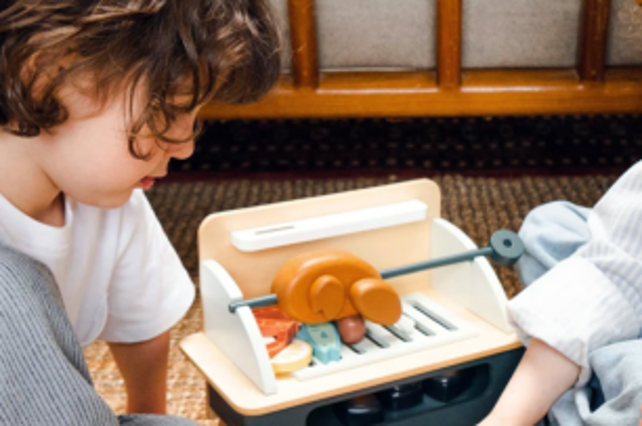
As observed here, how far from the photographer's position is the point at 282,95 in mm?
1201

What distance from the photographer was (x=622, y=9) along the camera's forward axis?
1177 mm

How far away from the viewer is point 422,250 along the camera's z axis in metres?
0.94

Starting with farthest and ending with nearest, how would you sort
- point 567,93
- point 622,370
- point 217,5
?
1. point 567,93
2. point 622,370
3. point 217,5

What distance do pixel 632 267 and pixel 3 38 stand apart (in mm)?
543

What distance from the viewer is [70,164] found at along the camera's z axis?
2.10 feet

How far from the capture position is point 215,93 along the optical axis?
664mm

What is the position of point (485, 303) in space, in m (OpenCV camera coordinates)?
(0.15, 0.08, 0.88)

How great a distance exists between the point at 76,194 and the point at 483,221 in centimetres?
69

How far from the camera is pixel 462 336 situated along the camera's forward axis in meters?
0.84

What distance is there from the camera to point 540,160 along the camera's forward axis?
57.2 inches

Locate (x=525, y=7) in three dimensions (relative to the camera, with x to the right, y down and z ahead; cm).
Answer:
(25, -25, 118)

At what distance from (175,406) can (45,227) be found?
1.14ft

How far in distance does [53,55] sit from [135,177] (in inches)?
3.7

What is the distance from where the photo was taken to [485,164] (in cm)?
145

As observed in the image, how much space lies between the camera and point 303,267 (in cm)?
83

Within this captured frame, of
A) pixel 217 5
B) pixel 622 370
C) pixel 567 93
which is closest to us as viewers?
pixel 217 5

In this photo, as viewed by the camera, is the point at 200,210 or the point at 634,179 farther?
the point at 200,210

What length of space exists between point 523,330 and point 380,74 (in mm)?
500

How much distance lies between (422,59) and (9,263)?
2.37 ft

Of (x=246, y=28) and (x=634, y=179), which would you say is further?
(x=634, y=179)

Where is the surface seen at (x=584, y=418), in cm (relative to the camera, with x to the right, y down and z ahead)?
(22, 17, 79)
